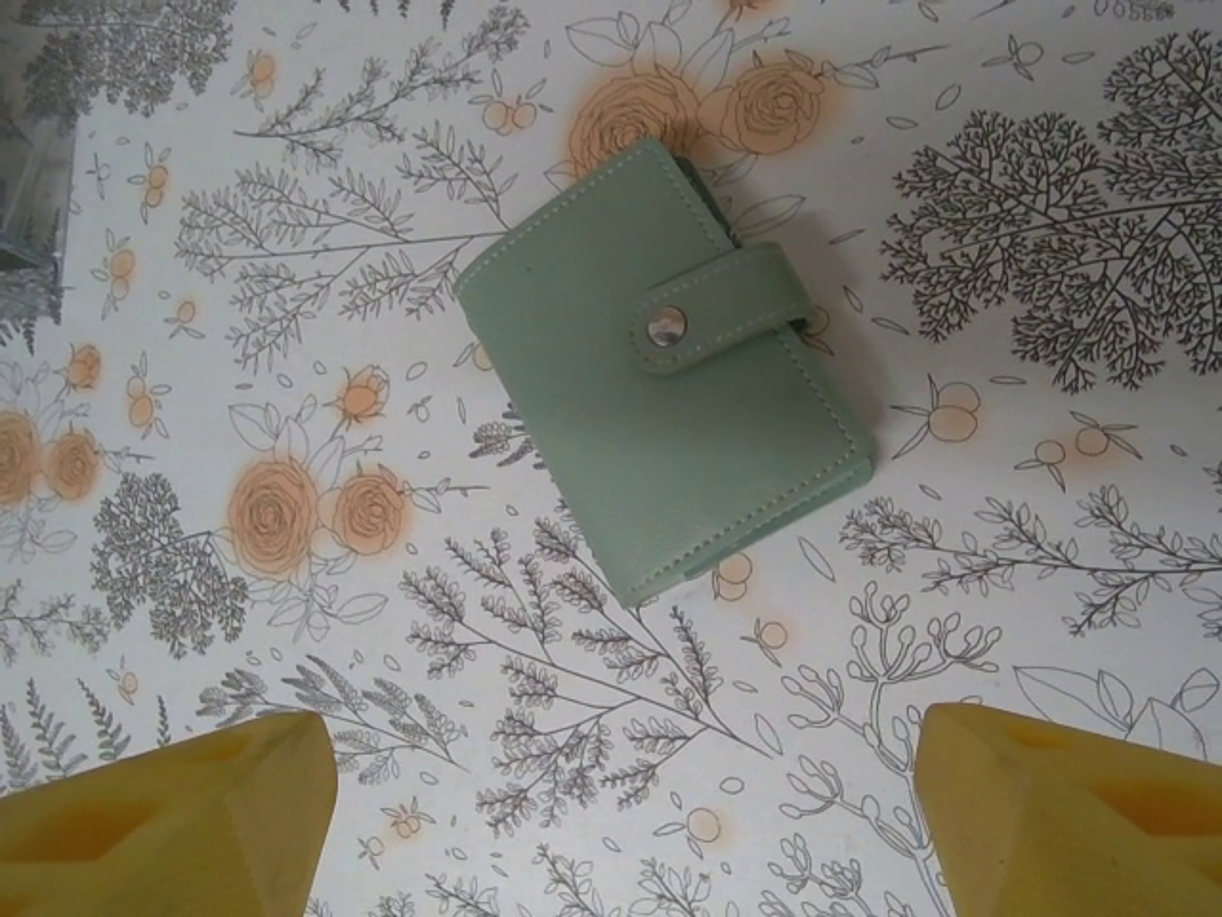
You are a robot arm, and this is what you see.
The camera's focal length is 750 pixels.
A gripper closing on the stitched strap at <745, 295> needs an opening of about twenty-one millimetres.
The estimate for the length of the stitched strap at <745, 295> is forty-four millimetres.
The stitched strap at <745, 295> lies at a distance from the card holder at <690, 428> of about thirty-six millimetres.
